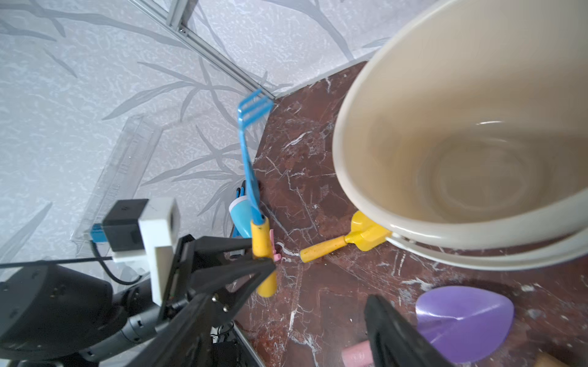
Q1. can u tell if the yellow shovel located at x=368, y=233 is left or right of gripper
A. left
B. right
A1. B.

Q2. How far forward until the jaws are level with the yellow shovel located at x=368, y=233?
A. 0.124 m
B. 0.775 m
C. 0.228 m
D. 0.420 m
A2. C.

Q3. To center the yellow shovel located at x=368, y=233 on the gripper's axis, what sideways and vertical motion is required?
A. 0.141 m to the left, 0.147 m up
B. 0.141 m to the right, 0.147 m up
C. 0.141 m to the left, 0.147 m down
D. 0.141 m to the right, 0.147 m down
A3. D.

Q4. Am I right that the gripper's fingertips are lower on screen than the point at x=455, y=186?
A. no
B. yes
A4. B.

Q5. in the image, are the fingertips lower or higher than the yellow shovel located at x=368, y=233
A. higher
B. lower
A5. B.

